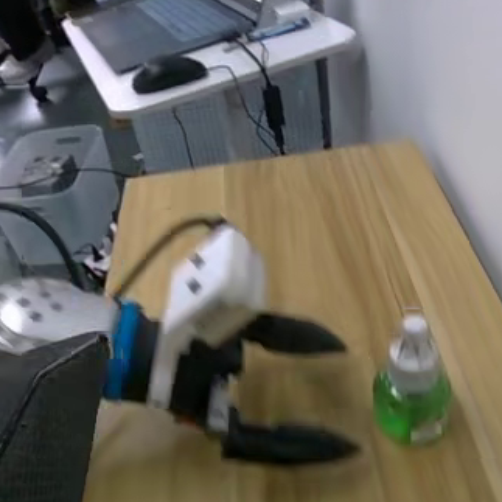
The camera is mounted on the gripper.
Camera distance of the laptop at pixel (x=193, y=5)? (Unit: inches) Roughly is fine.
approx. 44 inches
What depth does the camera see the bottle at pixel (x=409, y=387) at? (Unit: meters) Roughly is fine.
approx. 0.33 meters
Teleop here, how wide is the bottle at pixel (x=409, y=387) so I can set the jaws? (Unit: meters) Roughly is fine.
approx. 0.04 meters
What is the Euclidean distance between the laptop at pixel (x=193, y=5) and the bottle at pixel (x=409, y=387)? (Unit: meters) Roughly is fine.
approx. 0.99 meters
